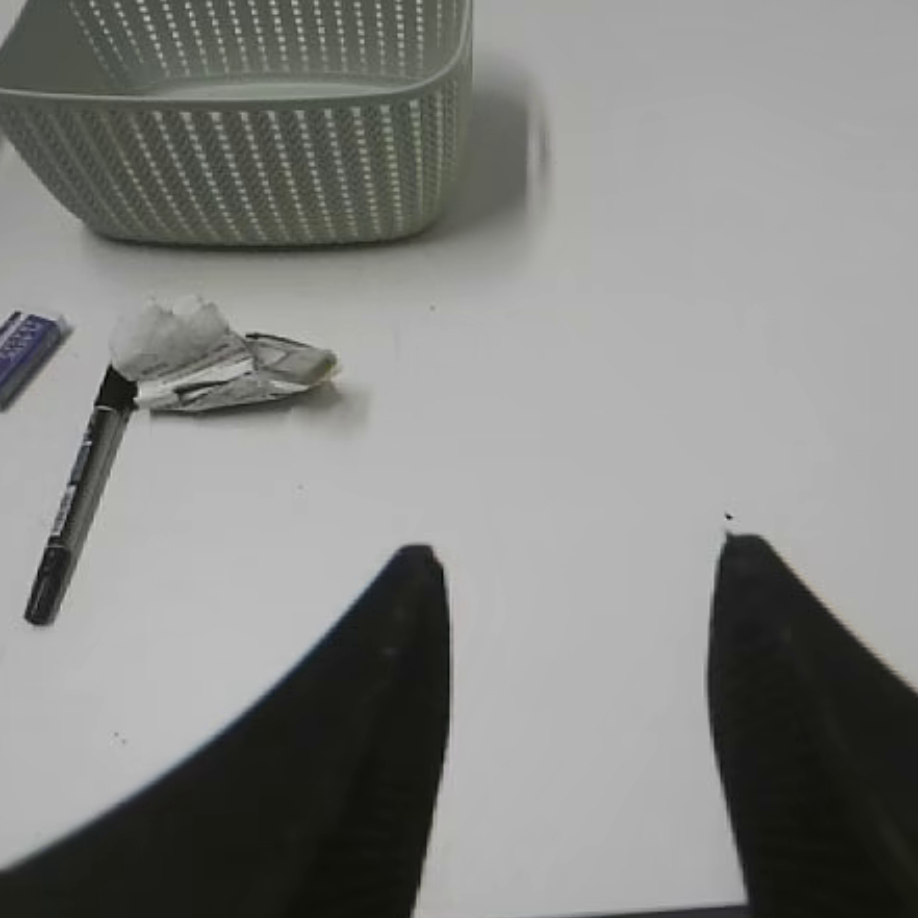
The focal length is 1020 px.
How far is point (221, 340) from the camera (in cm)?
40.3
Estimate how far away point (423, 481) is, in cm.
39.1
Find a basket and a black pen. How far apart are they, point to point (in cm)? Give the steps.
Basket: pixel (344, 134), depth: about 40.7 cm
Black pen: pixel (117, 394), depth: about 40.7 cm
Gap across the image: about 13.7 cm
Depth gap = 40.7 - 40.7 = 0.0 cm
Total distance = sqrt(gap across the image^2 + depth gap^2) = sqrt(13.7^2 + 0.0^2) = 13.7 cm
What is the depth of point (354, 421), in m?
0.408
